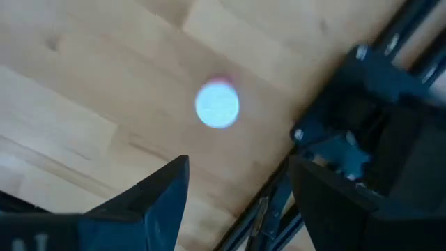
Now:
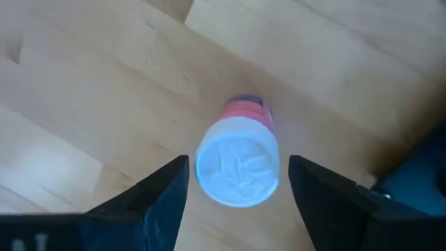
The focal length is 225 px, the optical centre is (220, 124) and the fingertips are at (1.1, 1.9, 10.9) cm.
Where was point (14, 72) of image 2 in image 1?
[52, 59]
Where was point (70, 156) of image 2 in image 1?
[90, 121]
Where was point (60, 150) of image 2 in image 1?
[82, 117]
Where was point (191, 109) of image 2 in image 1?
[183, 86]
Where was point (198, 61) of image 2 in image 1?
[189, 54]
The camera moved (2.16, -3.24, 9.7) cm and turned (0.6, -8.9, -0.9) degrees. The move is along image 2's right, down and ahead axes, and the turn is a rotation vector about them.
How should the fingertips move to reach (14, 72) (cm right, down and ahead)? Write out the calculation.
Match in image 1: (52, 59)
Lens distortion: small
Without the rotation = (52, 59) rotated by (-0.6, 8.9, 0.9) degrees = (102, 65)
Shift in x = 102 − 14 = 88 px
Pixels from centre = 102 − 220 = -118 px
Depth = (focal length × move right − pixels from centre × move ahead) ÷ shift = (225 × 2.16 − (-118) × 9.7) ÷ 88 = (486 − (-1144.6)) ÷ 88 = 1630.6 ÷ 88 = 18.5 cm
Right of the camera ≈ -17.2 cm
Down from the camera ≈ -4.4 cm
Offset = (right, down, depth) − fingertips = (-17.2, -4.4, 18.5) − (1.1, 1.9, 10.9) = (-18.3, -6.3, 7.6) cm
If I closed now, would that point be between the fingertips? no
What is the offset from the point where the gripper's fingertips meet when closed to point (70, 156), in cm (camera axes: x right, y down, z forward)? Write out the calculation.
Match in image 1: (90, 121)
Lens distortion: small
Without the rotation = (90, 121) rotated by (-0.6, 8.9, 0.9) degrees = (133, 122)
Shift in x = 133 − 70 = 63 px
Pixels from centre = 133 − 220 = -87 px
Depth = (focal length × move right − pixels from centre × move ahead) ÷ shift = (225 × 2.16 − (-87) × 9.7) ÷ 63 = (486 − (-843.9)) ÷ 63 = 1329.9 ÷ 63 = 21.1 cm
Right of the camera ≈ -14.3 cm
Down from the camera ≈ 3.0 cm
Offset = (right, down, depth) − fingertips = (-14.3, 3.0, 21.1) − (1.1, 1.9, 10.9) = (-15.4, 1.1, 10.2) cm
If I closed now, would that point be between the fingertips? no
